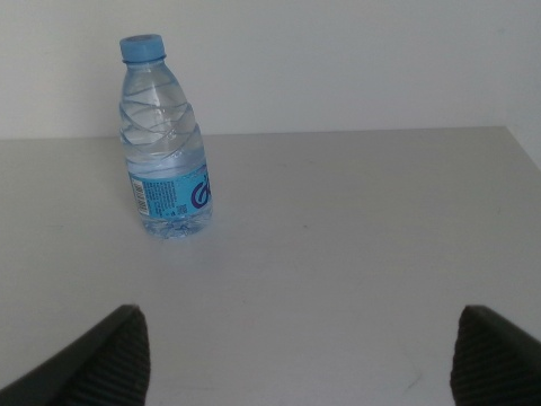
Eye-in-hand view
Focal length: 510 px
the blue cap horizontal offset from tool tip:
102 mm to the left
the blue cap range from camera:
364 mm
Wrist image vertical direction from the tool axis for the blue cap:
up
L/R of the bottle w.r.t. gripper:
left
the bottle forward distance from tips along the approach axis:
278 mm
